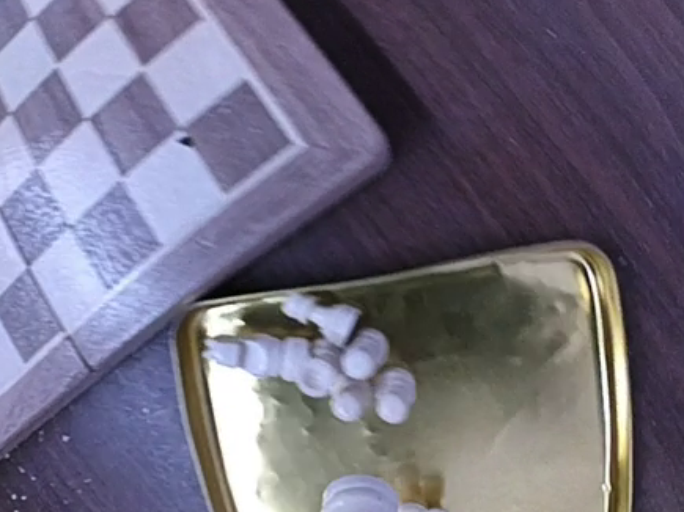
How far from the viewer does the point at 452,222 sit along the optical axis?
8.08 inches

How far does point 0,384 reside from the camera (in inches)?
7.76

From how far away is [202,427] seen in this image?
207mm

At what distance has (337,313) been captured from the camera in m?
0.20

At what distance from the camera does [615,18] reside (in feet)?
0.65

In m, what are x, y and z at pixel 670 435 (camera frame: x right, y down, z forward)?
(0.147, 0.078, 0.197)

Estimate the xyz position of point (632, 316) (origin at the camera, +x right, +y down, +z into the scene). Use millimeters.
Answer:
(121, 24, 199)

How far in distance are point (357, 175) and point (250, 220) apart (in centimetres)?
4.0

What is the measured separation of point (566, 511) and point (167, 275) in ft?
0.63

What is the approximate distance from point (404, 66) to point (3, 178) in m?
0.17

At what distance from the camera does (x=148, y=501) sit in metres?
0.22

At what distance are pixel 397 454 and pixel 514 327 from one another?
0.07 meters

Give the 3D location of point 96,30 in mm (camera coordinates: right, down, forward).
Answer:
(-98, -92, 187)

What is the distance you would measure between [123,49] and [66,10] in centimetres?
3.9

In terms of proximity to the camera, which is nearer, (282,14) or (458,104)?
(282,14)

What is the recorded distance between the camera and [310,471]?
8.29 inches

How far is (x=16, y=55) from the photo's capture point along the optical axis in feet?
0.63

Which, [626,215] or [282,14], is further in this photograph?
[626,215]

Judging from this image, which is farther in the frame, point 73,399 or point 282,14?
point 73,399

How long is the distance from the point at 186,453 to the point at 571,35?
0.804 feet

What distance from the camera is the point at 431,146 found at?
0.674 ft
